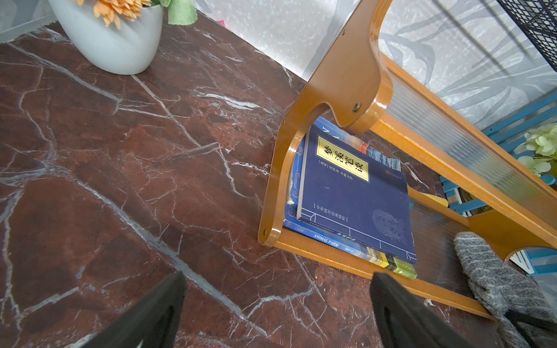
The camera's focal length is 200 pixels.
Query: If you push the bookshelf seen at (376, 99) sideways from its right side, as seen from the camera, does it move away from the gripper or toward the gripper?
Result: Toward the gripper
Query: Which direction in the picture, left or right, would the bookshelf seen at (376, 99) travel if it were pushed directly toward the gripper?
Result: Left
